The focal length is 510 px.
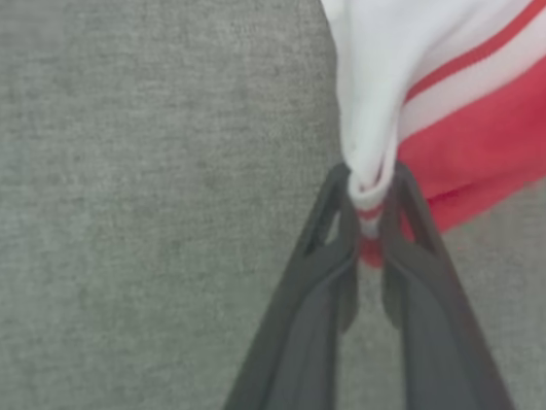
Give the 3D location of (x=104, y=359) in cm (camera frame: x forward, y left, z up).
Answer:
(14.0, 4.0, -3.7)

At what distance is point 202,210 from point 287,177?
0.076ft

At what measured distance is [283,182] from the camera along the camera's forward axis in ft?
0.45

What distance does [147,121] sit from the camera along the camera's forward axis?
137 millimetres

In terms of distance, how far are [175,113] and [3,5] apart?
0.170 ft

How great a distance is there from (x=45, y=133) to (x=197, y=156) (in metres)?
0.04

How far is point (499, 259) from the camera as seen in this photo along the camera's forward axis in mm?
137

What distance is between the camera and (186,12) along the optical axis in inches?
5.40

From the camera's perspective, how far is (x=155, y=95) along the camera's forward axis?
137mm

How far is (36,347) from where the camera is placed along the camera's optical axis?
14.0 cm

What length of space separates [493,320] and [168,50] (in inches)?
4.58

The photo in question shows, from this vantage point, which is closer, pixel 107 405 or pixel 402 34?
pixel 402 34

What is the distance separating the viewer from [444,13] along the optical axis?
0.388ft

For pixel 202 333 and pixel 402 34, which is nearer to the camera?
pixel 402 34

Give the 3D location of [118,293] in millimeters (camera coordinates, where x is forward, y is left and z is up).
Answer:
(139, 37, -21)

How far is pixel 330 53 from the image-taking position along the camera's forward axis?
0.445ft

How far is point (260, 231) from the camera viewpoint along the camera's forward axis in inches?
5.41

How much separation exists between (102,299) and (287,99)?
0.07m

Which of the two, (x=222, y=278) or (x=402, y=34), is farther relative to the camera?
(x=222, y=278)

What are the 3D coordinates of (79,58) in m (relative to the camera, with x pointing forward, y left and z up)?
(0.138, 0.049, 0.038)

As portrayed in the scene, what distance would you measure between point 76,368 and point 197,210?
4.7 cm
